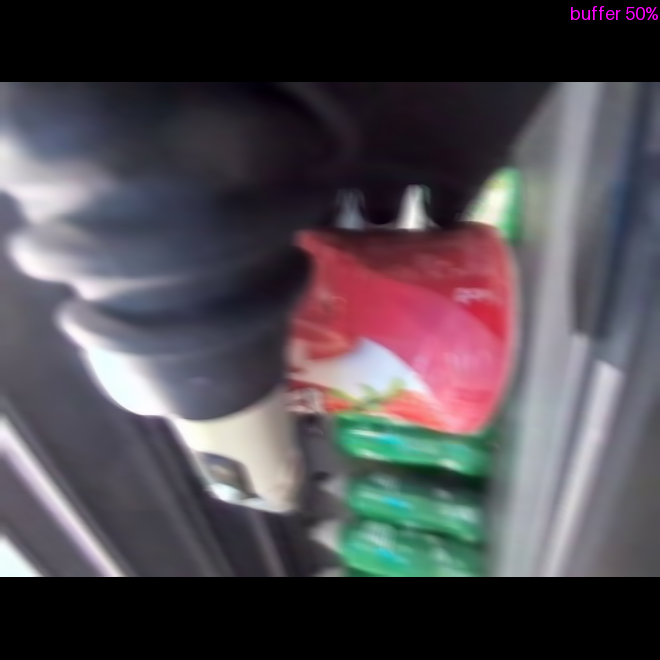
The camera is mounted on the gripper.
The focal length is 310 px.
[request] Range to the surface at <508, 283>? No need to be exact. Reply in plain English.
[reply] It's about 9cm away.
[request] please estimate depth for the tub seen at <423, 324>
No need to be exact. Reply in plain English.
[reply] It's roughly 9cm from the lens.
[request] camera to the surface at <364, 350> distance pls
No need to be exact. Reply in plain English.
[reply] The camera is 9cm from the surface at <364, 350>.
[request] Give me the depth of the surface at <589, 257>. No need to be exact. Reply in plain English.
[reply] About 12cm from the camera.
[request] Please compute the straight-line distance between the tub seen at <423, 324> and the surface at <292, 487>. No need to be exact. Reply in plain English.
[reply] The distance is about 6cm.
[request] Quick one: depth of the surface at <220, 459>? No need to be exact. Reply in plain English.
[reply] Around 8cm.
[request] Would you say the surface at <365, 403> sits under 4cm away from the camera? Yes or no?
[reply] No
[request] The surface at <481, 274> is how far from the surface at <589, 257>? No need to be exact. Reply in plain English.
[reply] It's about 6cm.
